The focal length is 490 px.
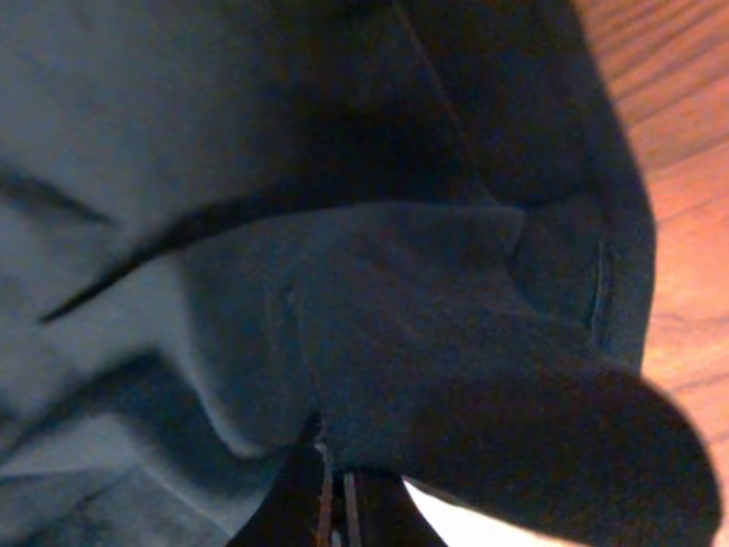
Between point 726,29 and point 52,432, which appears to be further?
point 52,432

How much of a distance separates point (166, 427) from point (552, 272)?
5.48 inches

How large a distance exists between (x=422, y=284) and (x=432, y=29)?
0.078 metres

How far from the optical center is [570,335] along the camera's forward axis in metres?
0.160

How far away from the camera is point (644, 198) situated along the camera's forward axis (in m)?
0.156

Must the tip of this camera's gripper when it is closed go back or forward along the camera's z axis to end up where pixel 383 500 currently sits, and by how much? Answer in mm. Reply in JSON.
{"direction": "back", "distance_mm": 33}

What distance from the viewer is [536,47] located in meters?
0.149

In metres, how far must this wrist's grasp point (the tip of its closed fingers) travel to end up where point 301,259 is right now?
0.079

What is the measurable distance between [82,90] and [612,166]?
0.553ft

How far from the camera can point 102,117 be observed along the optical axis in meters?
0.154

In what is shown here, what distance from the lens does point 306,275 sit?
6.33 inches

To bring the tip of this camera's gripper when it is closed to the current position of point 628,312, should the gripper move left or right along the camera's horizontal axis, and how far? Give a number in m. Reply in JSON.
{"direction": "right", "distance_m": 0.089}

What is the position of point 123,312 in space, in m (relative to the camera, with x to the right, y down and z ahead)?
(-0.083, 0.013, 0.164)

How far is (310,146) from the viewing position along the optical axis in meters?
0.156

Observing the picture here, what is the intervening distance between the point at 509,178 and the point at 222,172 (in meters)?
0.091

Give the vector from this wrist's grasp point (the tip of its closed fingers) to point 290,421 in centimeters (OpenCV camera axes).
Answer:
(-2.0, 1.6, 7.2)

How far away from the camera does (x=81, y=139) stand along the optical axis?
15.6 cm

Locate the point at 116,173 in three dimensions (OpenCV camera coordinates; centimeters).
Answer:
(-8.2, -3.3, 15.8)

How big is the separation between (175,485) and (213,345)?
53 mm

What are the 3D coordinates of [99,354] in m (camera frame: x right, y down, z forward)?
(-0.093, 0.029, 0.168)

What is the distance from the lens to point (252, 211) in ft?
0.522

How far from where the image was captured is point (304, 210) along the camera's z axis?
0.159 meters

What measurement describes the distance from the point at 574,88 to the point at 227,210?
0.114m
